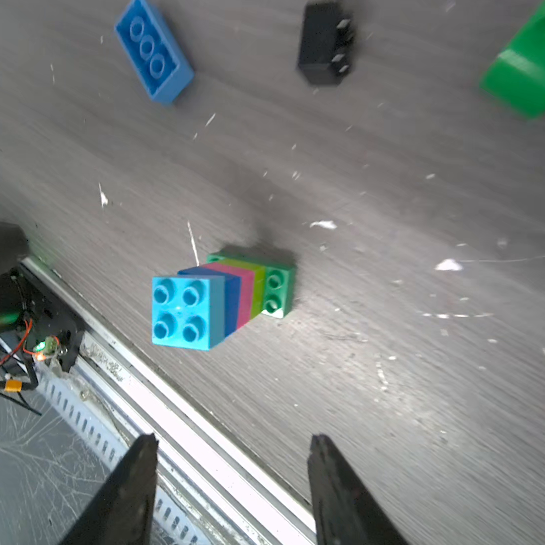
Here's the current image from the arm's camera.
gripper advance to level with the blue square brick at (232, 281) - 3.5 inches.
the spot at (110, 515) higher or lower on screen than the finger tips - Lower.
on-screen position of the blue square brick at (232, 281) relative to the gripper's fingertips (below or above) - Above.
